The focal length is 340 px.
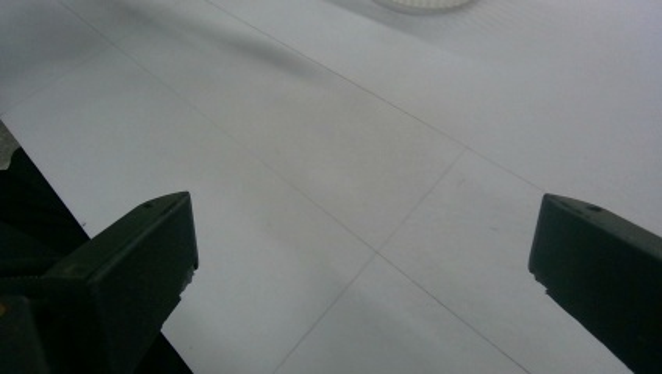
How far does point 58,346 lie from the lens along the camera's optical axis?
0.053 metres

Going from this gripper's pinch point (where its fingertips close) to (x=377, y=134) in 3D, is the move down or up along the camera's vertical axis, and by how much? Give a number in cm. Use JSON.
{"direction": "up", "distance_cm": 4.2}

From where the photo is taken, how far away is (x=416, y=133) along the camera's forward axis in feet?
0.749

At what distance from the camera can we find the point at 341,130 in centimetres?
23.5

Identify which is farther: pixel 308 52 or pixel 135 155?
pixel 308 52

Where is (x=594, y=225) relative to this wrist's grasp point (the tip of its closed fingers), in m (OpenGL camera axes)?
(0.042, -0.001, 0.047)

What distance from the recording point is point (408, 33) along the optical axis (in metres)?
0.277

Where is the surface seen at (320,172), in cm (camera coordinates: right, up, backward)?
(-0.6, 0.9, -22.1)

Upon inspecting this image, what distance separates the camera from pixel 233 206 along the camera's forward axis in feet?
0.703

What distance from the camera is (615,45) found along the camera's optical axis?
0.817ft

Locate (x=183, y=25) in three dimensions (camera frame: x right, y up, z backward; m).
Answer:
(-0.135, 0.149, -0.311)

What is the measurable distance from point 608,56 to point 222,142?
0.285 meters

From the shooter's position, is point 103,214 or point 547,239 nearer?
point 547,239

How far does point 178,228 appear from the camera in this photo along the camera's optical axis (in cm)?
8.4

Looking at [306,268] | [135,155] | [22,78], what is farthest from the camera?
[22,78]

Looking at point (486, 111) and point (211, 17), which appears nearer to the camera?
point (486, 111)

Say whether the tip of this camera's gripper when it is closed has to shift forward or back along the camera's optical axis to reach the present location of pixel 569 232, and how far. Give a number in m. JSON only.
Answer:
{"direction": "back", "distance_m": 0.042}

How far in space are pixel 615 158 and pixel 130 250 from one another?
0.256 m

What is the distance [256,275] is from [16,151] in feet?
0.755

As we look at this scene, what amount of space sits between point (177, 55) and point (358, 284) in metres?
0.247

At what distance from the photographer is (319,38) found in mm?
285

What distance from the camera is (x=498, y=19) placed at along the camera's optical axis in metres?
0.276

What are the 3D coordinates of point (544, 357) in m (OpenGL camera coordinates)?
(0.101, -0.081, -0.159)

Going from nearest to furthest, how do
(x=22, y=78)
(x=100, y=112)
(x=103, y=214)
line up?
(x=103, y=214), (x=100, y=112), (x=22, y=78)

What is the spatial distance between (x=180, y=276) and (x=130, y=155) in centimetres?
19.6

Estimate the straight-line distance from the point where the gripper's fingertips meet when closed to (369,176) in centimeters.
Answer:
10.5

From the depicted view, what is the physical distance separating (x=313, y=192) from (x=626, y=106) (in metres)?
0.214
